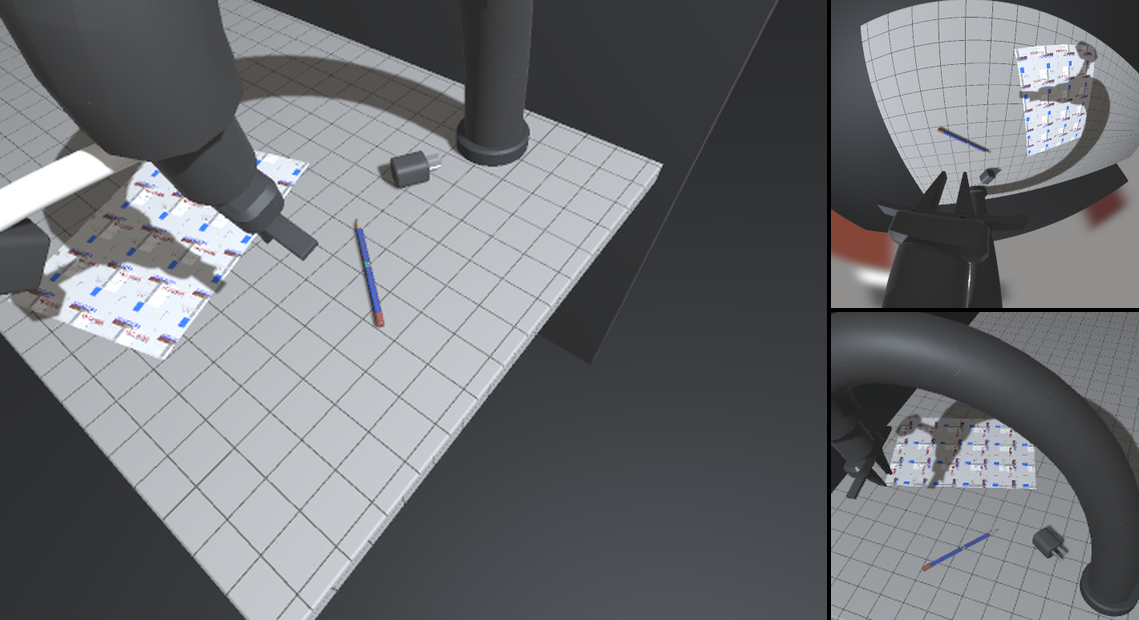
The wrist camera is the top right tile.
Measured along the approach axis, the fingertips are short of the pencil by 17 centimeters.
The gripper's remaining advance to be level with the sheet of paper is 20 centimeters.
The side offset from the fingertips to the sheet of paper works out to 18 centimeters right.
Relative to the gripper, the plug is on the right.
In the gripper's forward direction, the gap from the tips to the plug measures 19 centimeters.
